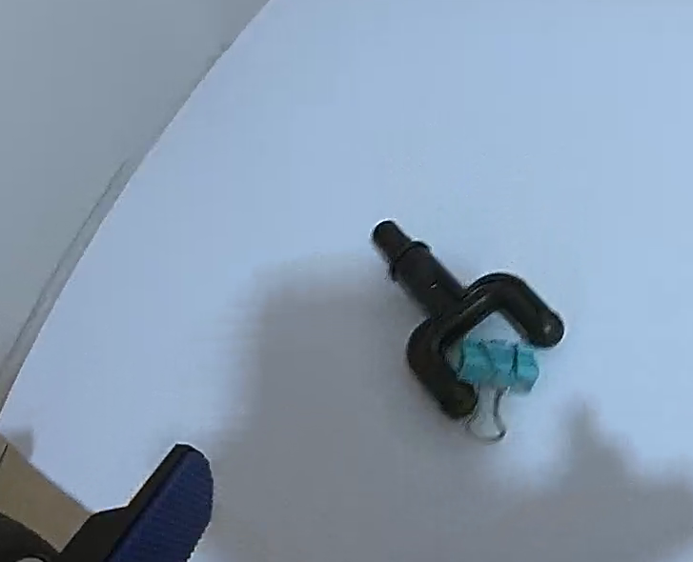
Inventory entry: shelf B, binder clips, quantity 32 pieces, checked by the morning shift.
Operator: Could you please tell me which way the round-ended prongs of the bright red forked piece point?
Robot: The forked piece is black, not red; its prongs point to the lower right.
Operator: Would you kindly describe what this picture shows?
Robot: A black forked piece and a teal binder clip lie together on a white surface, with part of a black and blue gripper finger at the lower left.
Operator: Which one's nearer, the point near (356,125) or the teal binder clip near (499,365)? Return JSON.
Robot: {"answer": "teal binder clip"}
Operator: How far away from the viewer does the black plastic fitting near (465,325) sit? (Unit: cm) Return JSON.
Robot: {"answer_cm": 19.8}
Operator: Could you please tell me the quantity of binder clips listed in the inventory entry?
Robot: 32 pieces
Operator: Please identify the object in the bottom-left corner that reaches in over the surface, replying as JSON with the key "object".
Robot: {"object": "gripper finger"}
Operator: Find the depth of point (284,135). (Unit: cm) Return JSON.
Robot: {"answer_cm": 31.9}
